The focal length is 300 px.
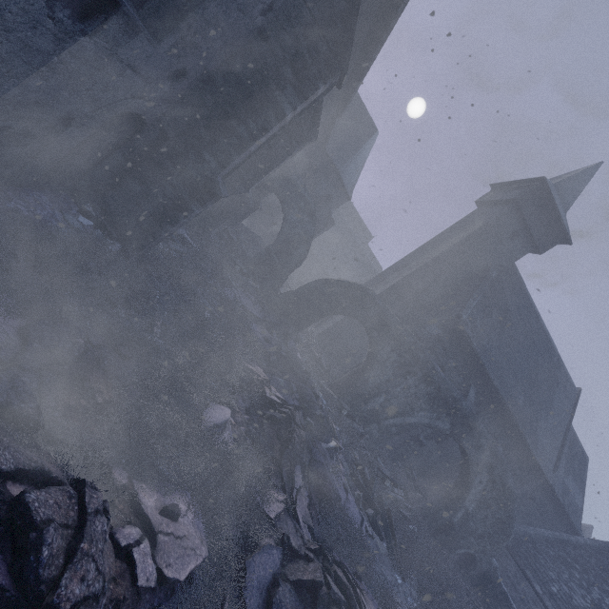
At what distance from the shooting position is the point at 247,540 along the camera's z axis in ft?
12.5

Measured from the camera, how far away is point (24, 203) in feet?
14.1

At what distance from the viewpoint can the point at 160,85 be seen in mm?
4398

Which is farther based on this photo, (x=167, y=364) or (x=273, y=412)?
(x=273, y=412)

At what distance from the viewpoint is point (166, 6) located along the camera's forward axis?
3594 millimetres

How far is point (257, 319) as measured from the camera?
9.90 meters

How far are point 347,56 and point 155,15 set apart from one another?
2816mm

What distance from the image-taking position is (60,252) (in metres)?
3.82

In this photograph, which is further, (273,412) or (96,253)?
(273,412)

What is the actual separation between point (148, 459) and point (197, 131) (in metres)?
4.95

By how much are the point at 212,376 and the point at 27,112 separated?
4.13m

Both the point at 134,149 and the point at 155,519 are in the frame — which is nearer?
the point at 155,519

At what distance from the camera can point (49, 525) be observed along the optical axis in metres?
1.83

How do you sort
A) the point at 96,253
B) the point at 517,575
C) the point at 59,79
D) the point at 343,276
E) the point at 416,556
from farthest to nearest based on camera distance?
the point at 343,276
the point at 517,575
the point at 416,556
the point at 96,253
the point at 59,79

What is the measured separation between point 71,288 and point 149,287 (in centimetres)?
129

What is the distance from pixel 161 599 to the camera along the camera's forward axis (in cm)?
246

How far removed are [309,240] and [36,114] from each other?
9549mm

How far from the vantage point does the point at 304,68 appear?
4.93 meters

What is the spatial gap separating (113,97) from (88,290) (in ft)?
8.54

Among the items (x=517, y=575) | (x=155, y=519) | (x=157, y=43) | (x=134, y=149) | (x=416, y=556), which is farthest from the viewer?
(x=517, y=575)

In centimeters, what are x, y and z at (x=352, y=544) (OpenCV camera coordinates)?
(100, 500, 633)

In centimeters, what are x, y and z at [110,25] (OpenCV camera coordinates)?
(-197, -284, 310)

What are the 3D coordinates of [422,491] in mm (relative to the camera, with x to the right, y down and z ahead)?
(6827, 10775, 17547)
